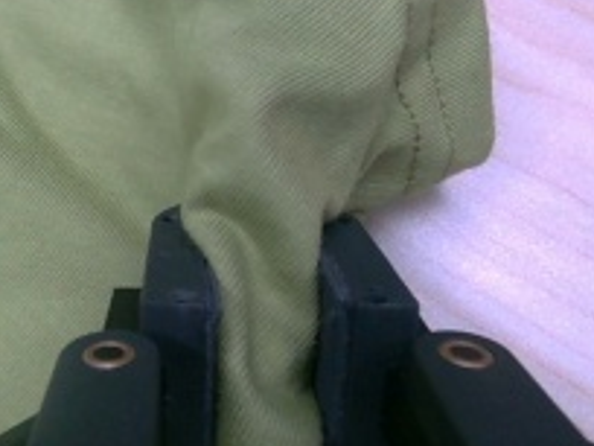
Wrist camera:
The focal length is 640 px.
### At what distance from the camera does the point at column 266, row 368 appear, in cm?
about 7.8 cm

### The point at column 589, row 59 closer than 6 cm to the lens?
no

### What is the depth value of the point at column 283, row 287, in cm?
about 8.1 cm

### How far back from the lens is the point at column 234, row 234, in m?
about 0.082 m

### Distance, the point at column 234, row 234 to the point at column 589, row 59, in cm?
about 9.8 cm

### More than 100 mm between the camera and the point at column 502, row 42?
yes

